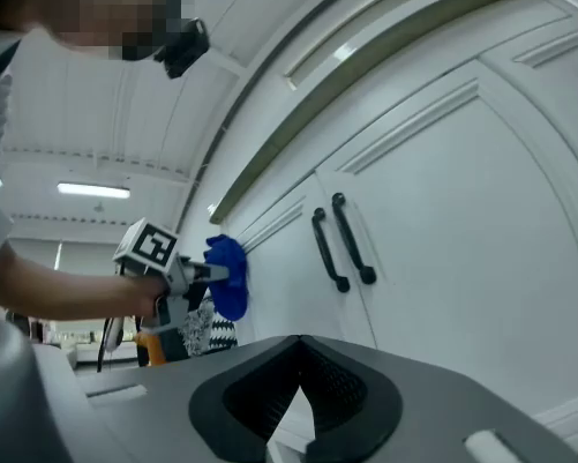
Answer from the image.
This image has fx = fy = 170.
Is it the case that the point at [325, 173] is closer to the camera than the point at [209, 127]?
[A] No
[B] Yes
B

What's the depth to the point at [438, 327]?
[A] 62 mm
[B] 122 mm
B

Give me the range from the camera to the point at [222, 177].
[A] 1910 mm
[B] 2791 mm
A

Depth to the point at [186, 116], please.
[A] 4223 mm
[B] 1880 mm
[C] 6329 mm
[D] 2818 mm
B

